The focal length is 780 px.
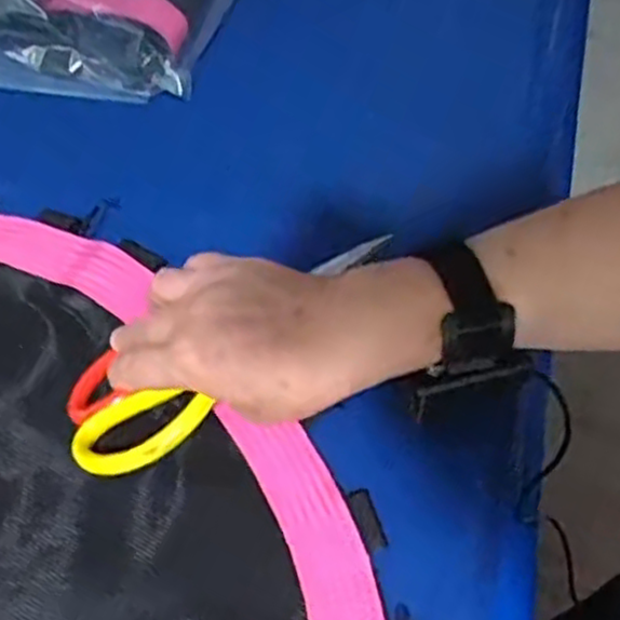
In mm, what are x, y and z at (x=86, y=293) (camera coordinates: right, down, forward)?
(-149, -11, 513)

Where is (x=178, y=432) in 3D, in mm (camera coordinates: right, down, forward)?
(-70, 66, 409)

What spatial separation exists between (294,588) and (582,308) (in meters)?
0.204

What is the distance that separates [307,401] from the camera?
383 mm

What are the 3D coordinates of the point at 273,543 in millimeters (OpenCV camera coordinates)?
(-20, 127, 418)

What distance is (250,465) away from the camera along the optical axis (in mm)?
441

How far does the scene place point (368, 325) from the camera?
36.9 centimetres

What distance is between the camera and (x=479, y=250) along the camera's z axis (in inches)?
15.09

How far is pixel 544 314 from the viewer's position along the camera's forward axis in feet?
1.222

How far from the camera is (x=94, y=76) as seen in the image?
24.66 inches

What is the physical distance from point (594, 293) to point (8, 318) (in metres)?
0.368

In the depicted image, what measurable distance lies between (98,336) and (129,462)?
11.8 centimetres

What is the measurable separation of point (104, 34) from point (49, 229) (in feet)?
0.544

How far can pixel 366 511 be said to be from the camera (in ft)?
1.378

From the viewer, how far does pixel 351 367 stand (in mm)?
375

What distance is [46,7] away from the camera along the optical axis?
589mm
